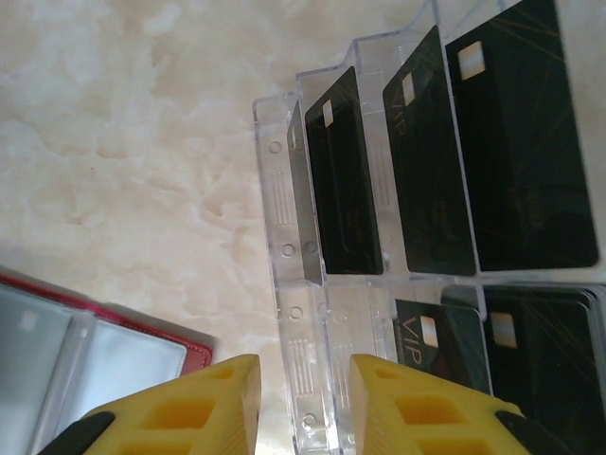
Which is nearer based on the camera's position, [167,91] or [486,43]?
[486,43]

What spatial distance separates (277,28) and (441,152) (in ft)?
0.498

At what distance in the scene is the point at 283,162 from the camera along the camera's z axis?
22.2cm

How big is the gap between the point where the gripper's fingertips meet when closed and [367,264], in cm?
6.8

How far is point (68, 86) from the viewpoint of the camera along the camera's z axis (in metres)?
0.230

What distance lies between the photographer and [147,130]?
22.7cm

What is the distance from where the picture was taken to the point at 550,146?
0.358 ft

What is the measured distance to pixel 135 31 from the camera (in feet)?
0.754

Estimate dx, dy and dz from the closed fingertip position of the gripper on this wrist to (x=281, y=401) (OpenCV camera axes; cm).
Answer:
(-1.3, 6.3, 12.2)

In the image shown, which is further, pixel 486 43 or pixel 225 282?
pixel 225 282

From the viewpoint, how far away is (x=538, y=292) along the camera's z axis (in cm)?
11.2

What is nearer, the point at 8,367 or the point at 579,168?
the point at 579,168

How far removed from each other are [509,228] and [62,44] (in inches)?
10.68

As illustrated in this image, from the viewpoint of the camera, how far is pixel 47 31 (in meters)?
0.232

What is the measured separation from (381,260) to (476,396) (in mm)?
78

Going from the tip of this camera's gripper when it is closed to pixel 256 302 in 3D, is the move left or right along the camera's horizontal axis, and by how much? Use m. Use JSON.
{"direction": "left", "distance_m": 0.028}

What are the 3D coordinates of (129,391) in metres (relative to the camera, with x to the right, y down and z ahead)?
(-0.103, 0.095, 0.219)

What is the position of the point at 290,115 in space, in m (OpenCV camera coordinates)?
(-0.008, -0.070, 0.223)

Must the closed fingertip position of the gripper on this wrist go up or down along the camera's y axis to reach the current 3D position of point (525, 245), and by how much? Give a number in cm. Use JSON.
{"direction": "up", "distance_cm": 3.1}

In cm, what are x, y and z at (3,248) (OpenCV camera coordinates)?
(-18.5, 1.1, 22.7)

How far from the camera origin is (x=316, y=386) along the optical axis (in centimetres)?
21.5

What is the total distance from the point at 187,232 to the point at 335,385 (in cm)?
12.5

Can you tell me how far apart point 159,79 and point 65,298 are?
145 mm

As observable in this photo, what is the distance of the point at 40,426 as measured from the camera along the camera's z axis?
0.718 ft

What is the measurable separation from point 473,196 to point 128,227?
0.191 m
